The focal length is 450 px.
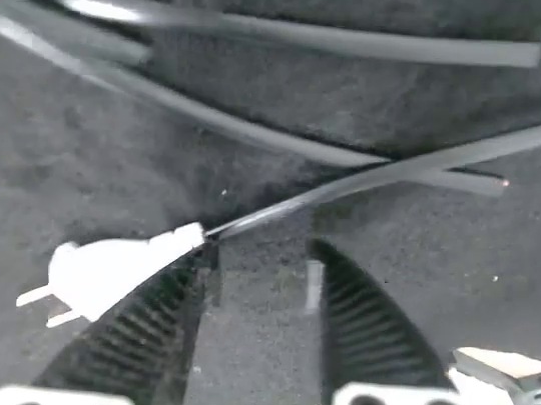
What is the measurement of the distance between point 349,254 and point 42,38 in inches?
3.70

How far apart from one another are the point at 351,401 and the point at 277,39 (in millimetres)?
67

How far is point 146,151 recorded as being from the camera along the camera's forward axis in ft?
0.330

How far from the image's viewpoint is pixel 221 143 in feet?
0.333

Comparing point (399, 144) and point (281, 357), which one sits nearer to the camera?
point (399, 144)

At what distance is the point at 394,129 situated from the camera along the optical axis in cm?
10.5

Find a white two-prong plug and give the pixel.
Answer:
(106,268)

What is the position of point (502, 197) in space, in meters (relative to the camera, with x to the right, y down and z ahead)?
(0.061, -0.001, 0.124)

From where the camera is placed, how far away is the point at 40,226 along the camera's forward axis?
4.41 inches

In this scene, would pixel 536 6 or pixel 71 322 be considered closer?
pixel 536 6

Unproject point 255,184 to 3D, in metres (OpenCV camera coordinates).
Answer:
(-0.004, -0.004, 0.111)

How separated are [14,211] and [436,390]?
0.099 metres

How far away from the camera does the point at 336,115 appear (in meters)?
0.100

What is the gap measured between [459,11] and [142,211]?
8.2cm

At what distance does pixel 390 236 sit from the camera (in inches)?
5.10

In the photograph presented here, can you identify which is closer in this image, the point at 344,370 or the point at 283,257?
the point at 344,370

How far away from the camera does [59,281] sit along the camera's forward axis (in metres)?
0.124

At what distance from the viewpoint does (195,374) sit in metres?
0.171
